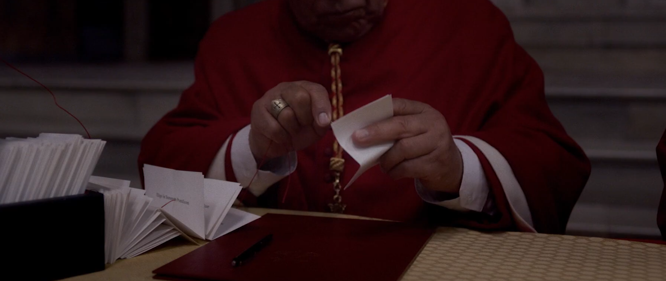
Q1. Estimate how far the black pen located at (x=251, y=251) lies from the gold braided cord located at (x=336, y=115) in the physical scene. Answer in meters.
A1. 0.560

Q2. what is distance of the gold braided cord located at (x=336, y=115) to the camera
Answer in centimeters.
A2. 187.3

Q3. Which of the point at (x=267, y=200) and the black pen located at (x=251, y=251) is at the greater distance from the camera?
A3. point at (x=267, y=200)

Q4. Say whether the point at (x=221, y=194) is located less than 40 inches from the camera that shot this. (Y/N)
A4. N.

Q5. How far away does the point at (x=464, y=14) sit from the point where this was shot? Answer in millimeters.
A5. 1979

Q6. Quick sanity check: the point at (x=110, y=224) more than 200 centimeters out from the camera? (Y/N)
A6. N.

